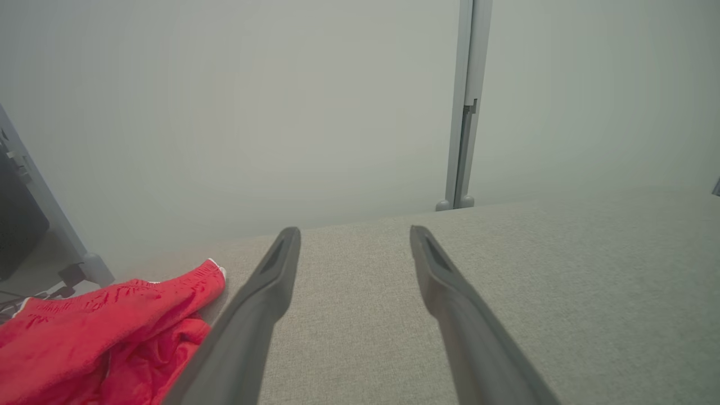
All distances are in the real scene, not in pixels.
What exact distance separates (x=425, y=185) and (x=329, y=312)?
53.9cm

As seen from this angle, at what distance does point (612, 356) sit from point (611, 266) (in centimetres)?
13.2

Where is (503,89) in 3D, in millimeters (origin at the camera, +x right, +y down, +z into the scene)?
(347, -305, 662)

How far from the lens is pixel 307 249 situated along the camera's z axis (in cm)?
40.5

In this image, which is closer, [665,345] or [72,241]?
[665,345]

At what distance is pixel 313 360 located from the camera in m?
0.24

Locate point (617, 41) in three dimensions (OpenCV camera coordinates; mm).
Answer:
(623, -421, 633)

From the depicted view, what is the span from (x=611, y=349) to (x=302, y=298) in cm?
29.2

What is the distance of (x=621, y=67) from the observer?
664mm

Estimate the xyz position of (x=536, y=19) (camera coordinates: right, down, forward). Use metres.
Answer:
(0.395, -0.437, 0.597)

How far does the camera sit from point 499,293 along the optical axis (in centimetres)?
28.8

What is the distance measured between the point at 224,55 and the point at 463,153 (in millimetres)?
601

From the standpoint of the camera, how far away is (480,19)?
587 millimetres

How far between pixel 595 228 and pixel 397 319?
1.086ft

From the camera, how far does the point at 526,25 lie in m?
0.60

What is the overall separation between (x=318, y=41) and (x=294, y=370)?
58.6cm

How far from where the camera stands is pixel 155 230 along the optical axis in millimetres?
690

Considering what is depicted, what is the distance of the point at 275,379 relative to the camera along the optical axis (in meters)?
0.23

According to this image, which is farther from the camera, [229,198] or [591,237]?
[229,198]

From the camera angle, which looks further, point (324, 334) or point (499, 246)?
point (499, 246)

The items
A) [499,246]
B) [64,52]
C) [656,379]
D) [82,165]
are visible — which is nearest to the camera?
[656,379]

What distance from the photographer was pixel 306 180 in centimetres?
69.2

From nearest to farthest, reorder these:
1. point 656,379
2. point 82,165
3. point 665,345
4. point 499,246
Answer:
point 656,379 → point 665,345 → point 499,246 → point 82,165
